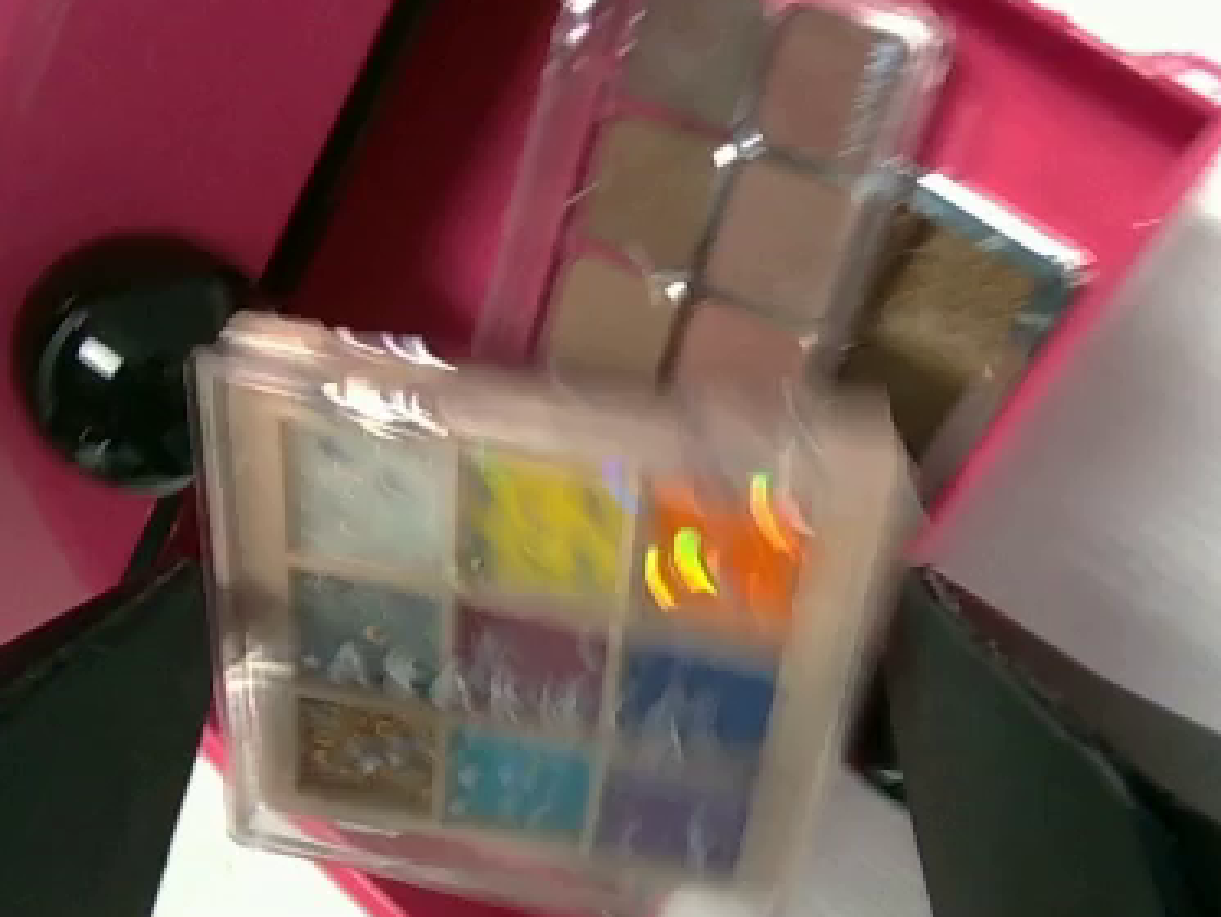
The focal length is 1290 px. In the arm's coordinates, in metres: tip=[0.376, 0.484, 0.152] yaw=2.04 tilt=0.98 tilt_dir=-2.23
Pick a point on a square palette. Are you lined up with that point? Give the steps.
Square palette: pixel (561, 682)
Where the gripper would land, going straight down: (549, 597)
Offset right in the image ≈ 0.006 m
Offset up in the image ≈ -0.008 m
Image right, in the arm's axes = (cos(yaw), sin(yaw)) = (cos(2.04), sin(2.04)) = (-0.452, 0.892)
Image up, in the arm's axes = (-sin(yaw), cos(yaw)) = (-0.892, -0.452)
Move = offset right × image right + offset up × image up = 0.006 × (-0.452, 0.892) + (-0.008) × (-0.892, -0.452) = (0.004, 0.009) m
Goal = tip + move = (0.376, 0.484) + (0.004, 0.009) = (0.380, 0.493) m
Length of the move = √(0.004² + 0.009²) = 0.010 m
Lined up (within 0.02 m)? 0.010 < 0.02, so yes
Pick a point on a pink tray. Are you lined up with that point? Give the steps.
Pink tray: pixel (1094, 139)
Where the gripper would land, going straight down: (549, 597)
Offset right in the image ≈ 0.050 m
Offset up in the image ≈ 0.057 m
Image right, in the arm's axes = (cos(yaw), sin(yaw)) = (cos(2.04), sin(2.04)) = (-0.452, 0.892)
Image up, in the arm's axes = (-sin(yaw), cos(yaw)) = (-0.892, -0.452)
Move = offset right × image right + offset up × image up = 0.050 × (-0.452, 0.892) + 0.057 × (-0.892, -0.452) = (-0.073, 0.019) m
Goal = tip + move = (0.376, 0.484) + (-0.073, 0.019) = (0.303, 0.503) m
Length of the move = √((-0.073)² + 0.019²) = 0.075 m
Lined up (within 0.02 m)? 0.075 ≥ 0.02, so no
